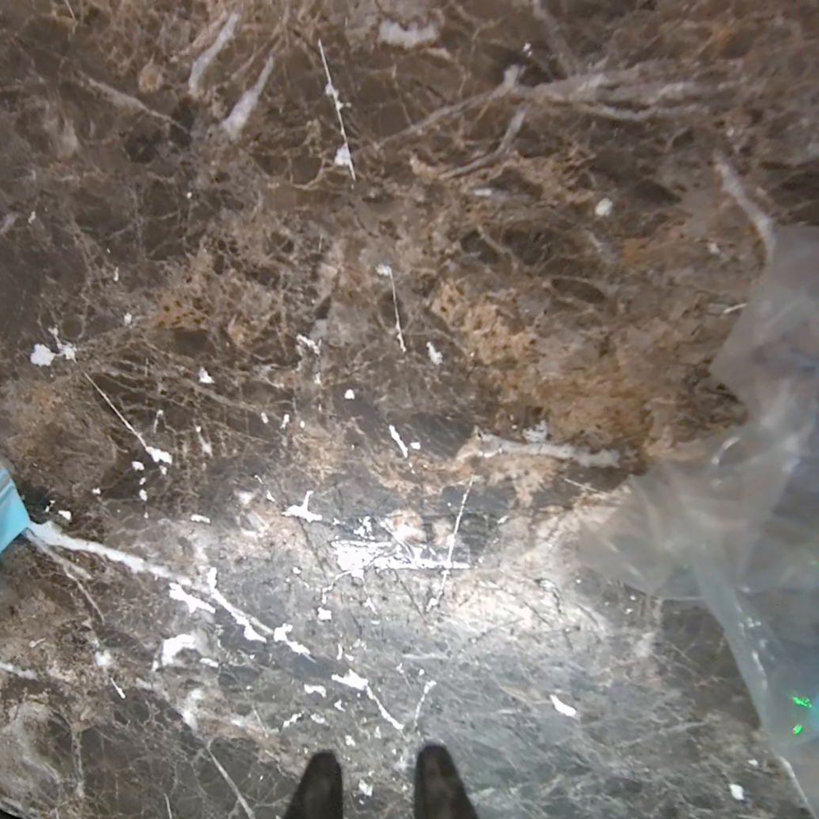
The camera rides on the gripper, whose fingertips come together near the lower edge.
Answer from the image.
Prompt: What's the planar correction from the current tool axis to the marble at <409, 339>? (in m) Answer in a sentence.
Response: The sideways and vertical offset from the gripper's axis to the marble at <409, 339> is 0.008 m to the right and 0.049 m up.

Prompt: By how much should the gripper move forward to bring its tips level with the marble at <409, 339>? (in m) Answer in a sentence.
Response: Projected onto the approach axis, the distance from the fingertips to the marble at <409, 339> comes to 0.099 m.

